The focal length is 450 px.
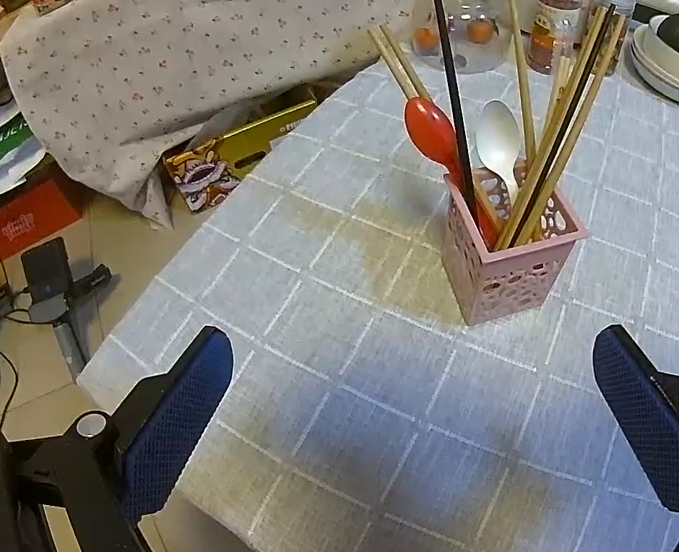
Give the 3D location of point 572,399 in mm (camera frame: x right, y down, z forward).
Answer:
(170, 99, 295)

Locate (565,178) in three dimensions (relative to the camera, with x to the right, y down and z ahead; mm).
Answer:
(229, -96, 403)

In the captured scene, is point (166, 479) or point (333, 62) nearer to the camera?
point (166, 479)

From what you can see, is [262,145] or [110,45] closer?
[110,45]

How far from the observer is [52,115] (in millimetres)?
549

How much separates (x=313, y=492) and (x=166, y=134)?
0.596m

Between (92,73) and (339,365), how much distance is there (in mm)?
566

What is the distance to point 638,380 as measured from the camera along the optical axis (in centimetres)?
7.9

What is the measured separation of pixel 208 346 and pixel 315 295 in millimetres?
266

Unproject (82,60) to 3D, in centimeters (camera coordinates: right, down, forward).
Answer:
(-40.1, -29.5, 52.8)

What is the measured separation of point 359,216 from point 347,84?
21.0 centimetres

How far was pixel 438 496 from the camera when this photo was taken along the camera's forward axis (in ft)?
0.905

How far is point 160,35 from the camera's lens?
55.4 cm

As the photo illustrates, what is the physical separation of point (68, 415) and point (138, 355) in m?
0.401

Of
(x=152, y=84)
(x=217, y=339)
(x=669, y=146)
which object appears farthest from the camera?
(x=152, y=84)

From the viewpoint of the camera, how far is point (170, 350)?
35.8 centimetres

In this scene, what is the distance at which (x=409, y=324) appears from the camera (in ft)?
1.137

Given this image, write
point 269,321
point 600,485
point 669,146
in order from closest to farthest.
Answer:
point 600,485 → point 269,321 → point 669,146

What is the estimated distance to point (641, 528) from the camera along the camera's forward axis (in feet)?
0.753

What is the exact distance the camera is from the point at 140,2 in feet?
1.659

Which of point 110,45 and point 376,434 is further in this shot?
point 110,45

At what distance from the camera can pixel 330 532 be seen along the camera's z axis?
27.2cm

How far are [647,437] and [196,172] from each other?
0.724 m
